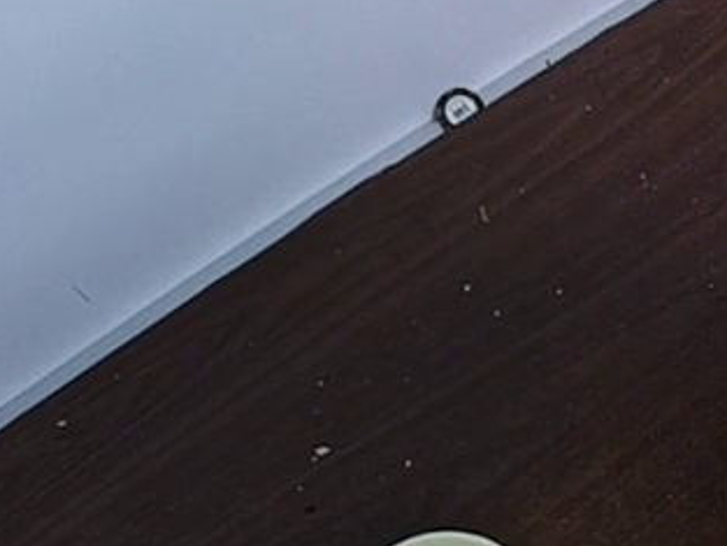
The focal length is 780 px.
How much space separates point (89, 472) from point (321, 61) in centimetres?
33.4

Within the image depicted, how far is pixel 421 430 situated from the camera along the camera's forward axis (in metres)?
0.449

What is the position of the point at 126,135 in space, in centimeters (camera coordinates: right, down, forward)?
(-16.2, -9.3, 51.3)

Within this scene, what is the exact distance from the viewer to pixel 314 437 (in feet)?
1.538

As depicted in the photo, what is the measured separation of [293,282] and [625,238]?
0.230 metres

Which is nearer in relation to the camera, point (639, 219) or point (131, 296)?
point (639, 219)

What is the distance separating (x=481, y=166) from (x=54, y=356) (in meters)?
0.364

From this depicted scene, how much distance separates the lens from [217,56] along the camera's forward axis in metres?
0.509

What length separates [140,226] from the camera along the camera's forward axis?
1.843 feet

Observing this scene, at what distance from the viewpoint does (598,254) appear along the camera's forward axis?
1.577 feet

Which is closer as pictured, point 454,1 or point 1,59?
point 1,59

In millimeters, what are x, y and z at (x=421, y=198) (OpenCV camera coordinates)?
(42, -53, 559)

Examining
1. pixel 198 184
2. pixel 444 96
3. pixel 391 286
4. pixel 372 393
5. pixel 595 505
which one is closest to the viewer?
pixel 595 505

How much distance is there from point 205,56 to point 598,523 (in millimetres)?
380

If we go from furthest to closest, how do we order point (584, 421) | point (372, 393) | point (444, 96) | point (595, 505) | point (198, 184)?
point (444, 96), point (198, 184), point (372, 393), point (584, 421), point (595, 505)

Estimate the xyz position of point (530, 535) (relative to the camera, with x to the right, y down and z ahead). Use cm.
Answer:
(8.7, 13.8, 38.9)

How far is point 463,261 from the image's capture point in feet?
1.682

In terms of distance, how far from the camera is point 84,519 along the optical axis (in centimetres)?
48.7

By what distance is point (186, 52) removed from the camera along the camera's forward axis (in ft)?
1.631

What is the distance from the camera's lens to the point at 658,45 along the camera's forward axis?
57.8 centimetres

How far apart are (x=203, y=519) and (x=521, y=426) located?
201 millimetres

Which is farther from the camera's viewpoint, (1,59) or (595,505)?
(1,59)

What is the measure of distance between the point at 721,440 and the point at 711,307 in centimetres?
8.6
